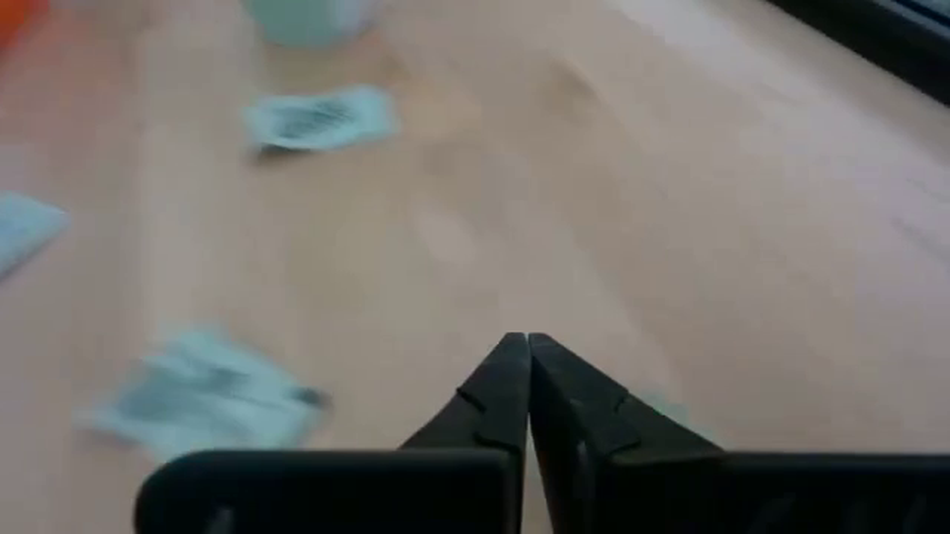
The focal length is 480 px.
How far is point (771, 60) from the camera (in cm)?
21.3
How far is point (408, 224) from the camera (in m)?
0.17
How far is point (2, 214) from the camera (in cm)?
18.4
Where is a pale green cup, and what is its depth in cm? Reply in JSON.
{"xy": [302, 22], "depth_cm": 22.4}
